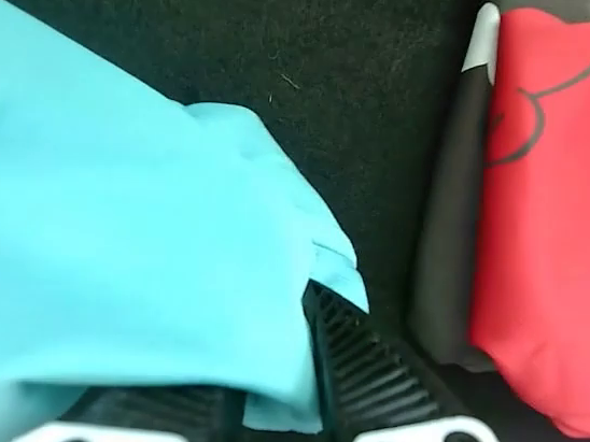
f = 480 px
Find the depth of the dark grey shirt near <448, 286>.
16.6 centimetres
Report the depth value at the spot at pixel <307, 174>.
18.1 centimetres
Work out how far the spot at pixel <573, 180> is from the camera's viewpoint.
14.2 centimetres
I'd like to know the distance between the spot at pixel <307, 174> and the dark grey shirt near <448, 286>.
6.4 centimetres
